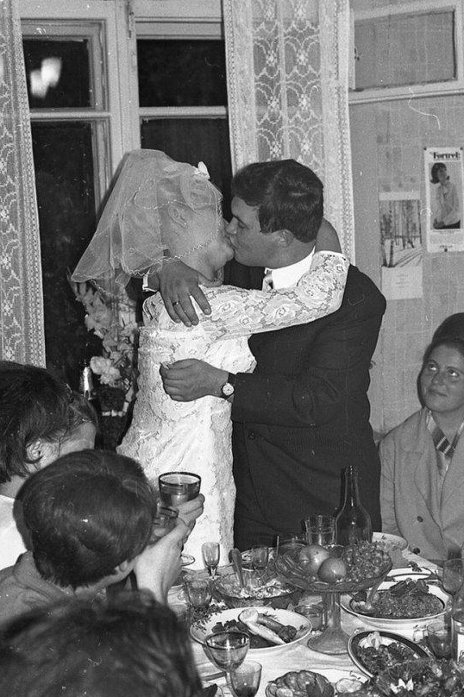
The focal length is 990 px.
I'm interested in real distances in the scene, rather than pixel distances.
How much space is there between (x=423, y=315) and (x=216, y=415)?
1.56m

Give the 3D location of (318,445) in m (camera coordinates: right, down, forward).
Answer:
(0.25, 0.28, 2.84)

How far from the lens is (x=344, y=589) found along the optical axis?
201 centimetres

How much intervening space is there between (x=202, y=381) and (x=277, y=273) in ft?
1.42

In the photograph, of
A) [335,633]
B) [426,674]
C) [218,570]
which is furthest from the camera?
[218,570]

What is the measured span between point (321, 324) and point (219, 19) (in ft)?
5.37

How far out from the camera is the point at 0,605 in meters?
1.69

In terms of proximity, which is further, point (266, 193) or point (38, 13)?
point (38, 13)

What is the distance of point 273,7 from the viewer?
3546 mm

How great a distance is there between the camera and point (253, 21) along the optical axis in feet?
11.6

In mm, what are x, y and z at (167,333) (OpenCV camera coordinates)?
(-170, -40, 2612)

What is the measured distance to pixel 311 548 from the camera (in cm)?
212

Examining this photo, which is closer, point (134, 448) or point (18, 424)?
point (18, 424)

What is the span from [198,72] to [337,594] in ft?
7.98

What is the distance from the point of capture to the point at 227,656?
1.79 m

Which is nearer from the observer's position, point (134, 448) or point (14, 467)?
point (14, 467)

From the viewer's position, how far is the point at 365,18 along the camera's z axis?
3709 millimetres

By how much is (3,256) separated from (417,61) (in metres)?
1.72

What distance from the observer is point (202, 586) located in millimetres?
2211

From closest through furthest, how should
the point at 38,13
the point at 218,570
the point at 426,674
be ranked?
the point at 426,674 → the point at 218,570 → the point at 38,13

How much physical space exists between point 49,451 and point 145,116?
2.04 m

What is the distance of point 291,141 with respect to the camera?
3.61 meters

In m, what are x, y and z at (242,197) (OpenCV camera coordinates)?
(0.03, -0.41, 2.70)
